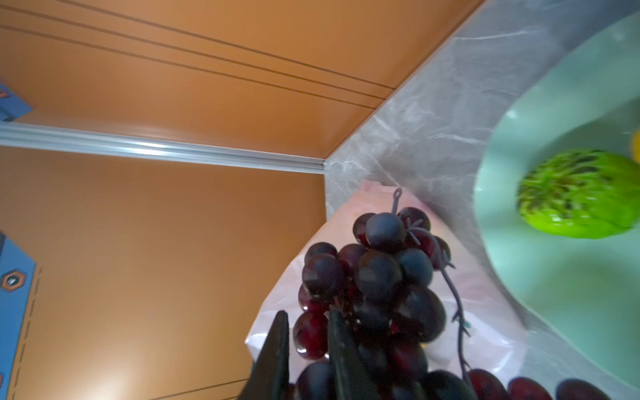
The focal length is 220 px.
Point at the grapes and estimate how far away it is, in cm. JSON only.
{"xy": [374, 277], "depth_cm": 8.8}
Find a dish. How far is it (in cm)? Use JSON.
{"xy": [554, 294], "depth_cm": 19.0}
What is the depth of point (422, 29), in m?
0.368
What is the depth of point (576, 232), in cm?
17.0
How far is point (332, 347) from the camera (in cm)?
7.7
